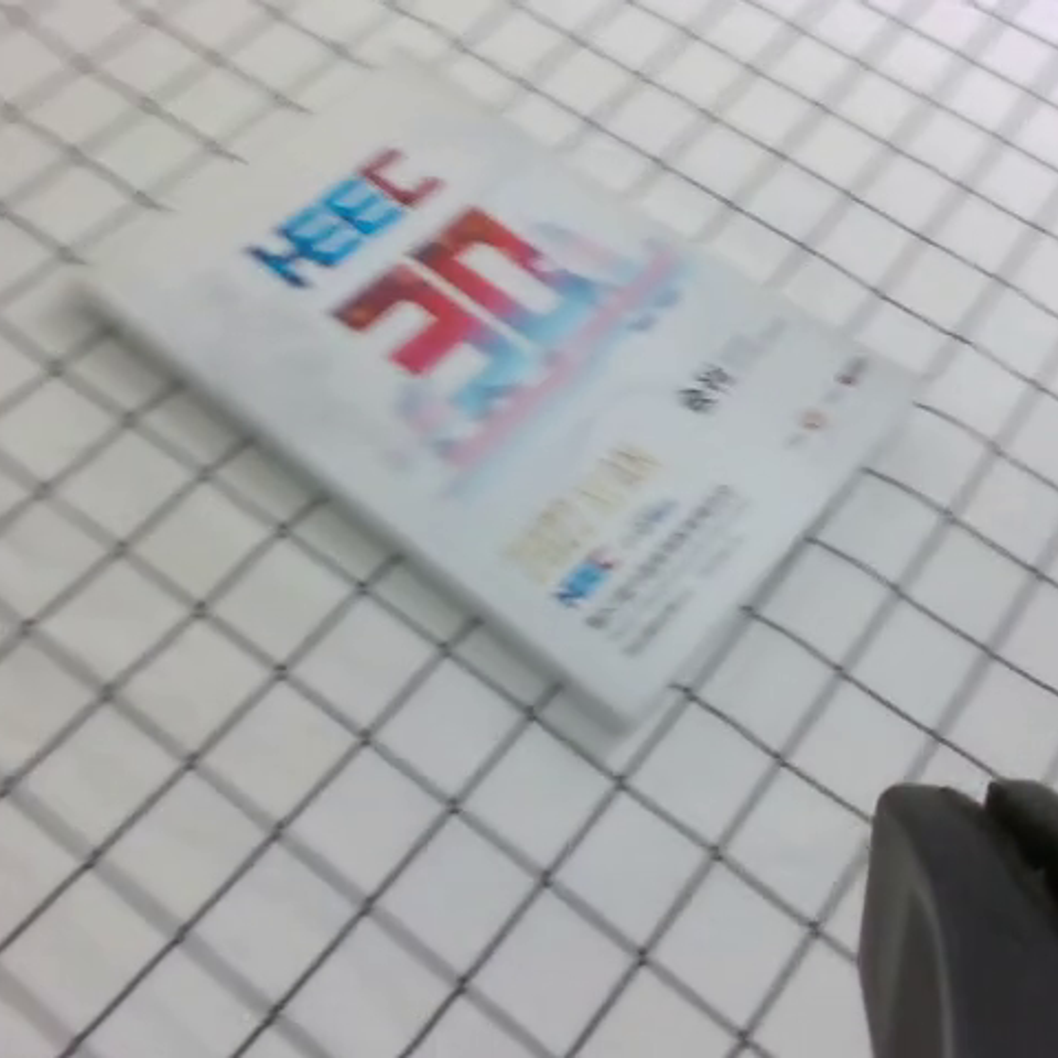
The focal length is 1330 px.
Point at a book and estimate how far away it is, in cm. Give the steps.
Pixel: (583, 419)
Opposite edges: (273, 153), (775, 565)
Apparent size = sqrt((775 - 273)^2 + (565 - 153)^2) = 649 px
Real size ≈ 29.6 cm
Distance from the camera = focal length * real size / apparent size = 1330 * 29.6 / 649 = 60.7 cm
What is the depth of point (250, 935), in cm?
44.4
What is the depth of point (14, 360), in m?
0.554
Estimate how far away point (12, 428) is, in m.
0.537
